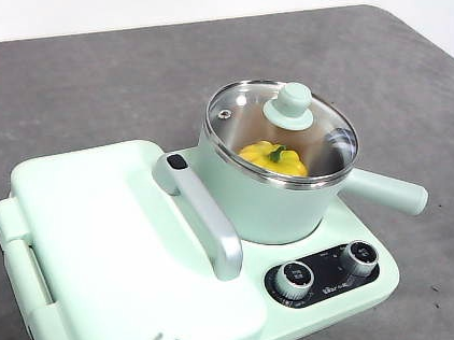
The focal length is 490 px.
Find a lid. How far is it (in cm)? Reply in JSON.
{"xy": [282, 115], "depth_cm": 46.5}
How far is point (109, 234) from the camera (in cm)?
44.0
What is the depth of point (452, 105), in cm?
85.2
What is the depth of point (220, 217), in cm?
42.4
